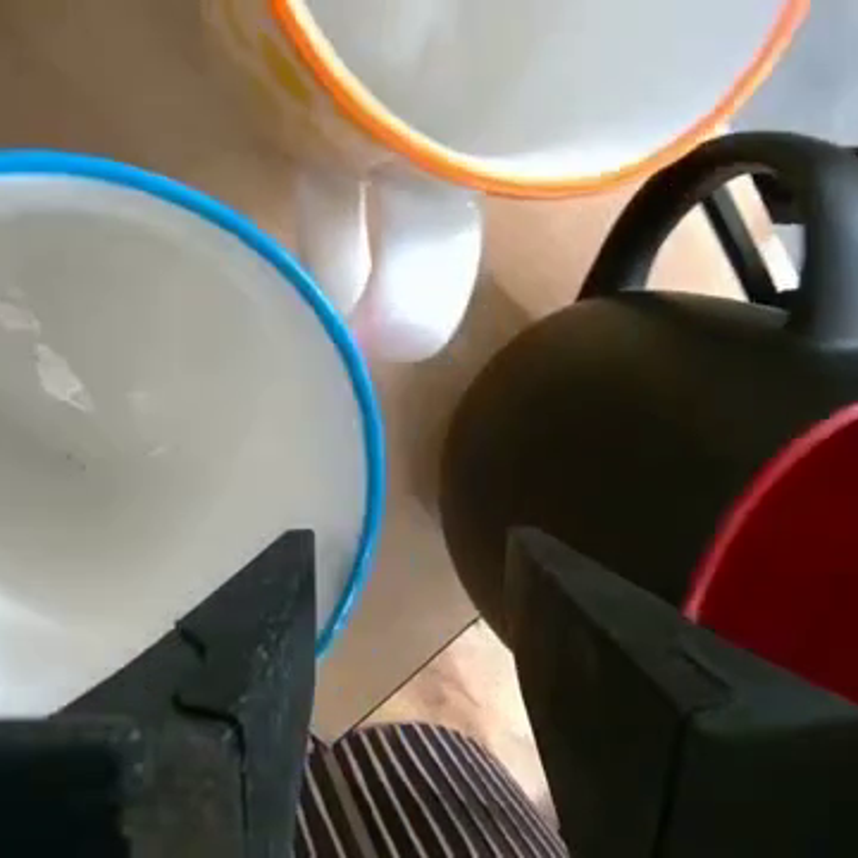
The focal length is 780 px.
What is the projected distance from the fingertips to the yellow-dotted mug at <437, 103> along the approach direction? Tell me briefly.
I'd say 0.118 m.
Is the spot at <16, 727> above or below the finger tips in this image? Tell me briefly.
In the image, the spot at <16, 727> is below the finger tips.
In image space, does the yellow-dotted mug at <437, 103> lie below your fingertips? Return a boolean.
False.
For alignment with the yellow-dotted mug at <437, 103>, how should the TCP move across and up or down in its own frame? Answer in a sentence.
Move the gripper 0.012 m to the right and 0.065 m up.
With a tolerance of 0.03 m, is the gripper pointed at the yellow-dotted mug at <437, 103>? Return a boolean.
False
